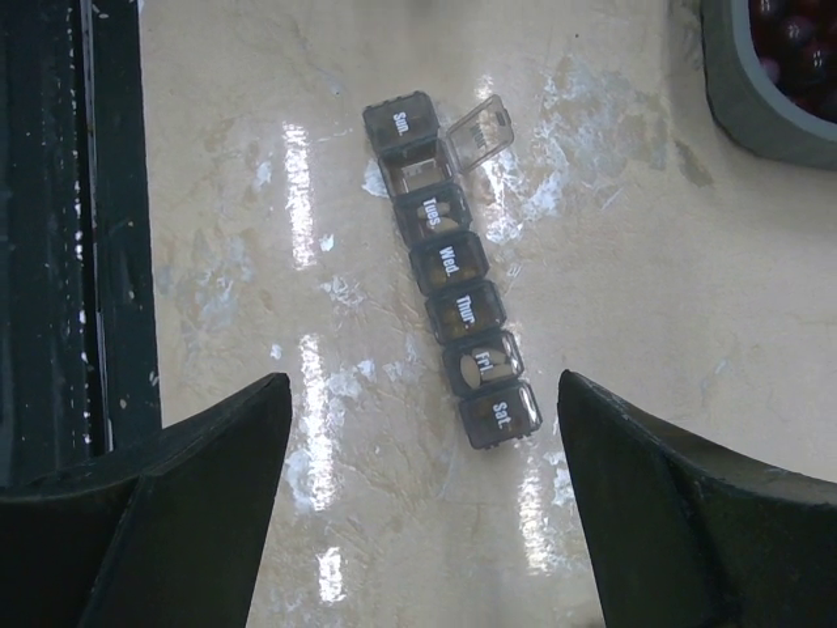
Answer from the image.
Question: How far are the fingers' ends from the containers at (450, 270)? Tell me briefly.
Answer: Estimated at 13.6 centimeters.

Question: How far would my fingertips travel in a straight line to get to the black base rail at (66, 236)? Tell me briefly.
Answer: It measures 27.8 centimeters.

